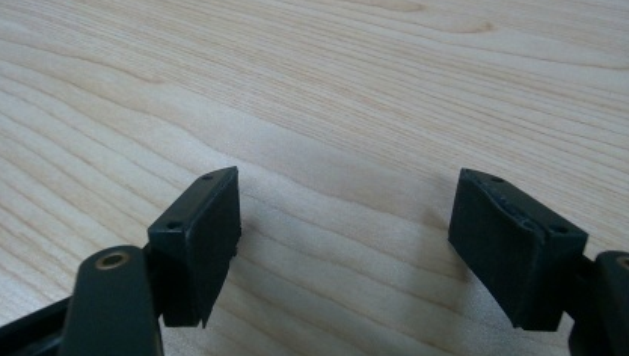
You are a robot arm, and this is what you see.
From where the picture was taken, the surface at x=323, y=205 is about 0.110 metres away.
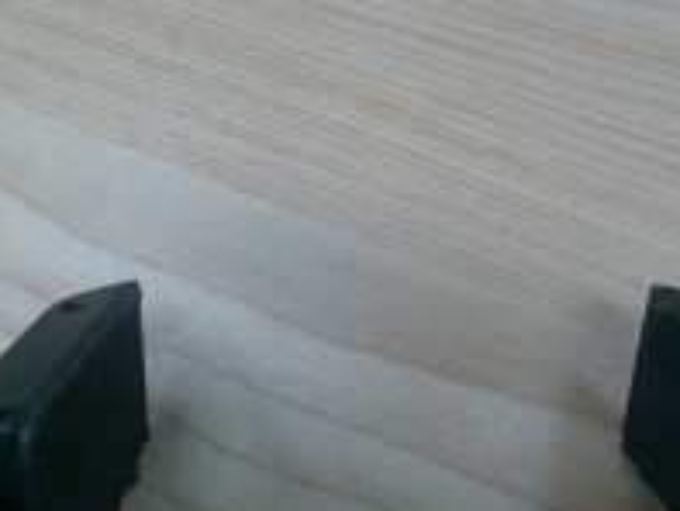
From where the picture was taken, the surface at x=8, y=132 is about 0.132 metres away.
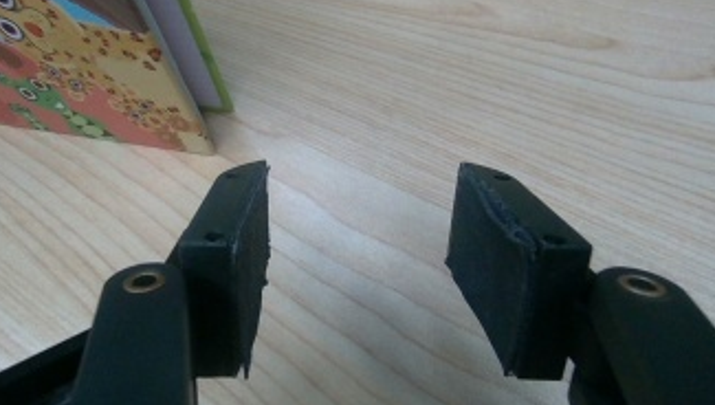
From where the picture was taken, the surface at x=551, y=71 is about 0.177 metres away.
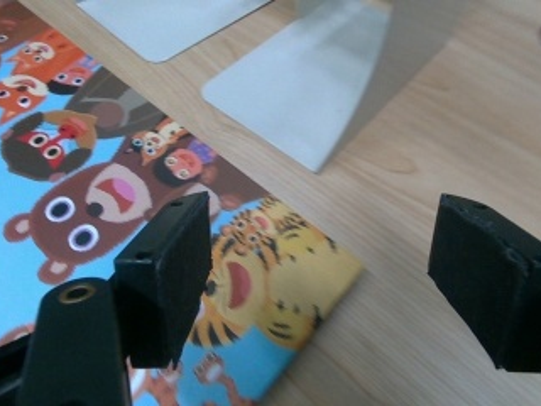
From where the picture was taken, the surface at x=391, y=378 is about 0.130 metres away.
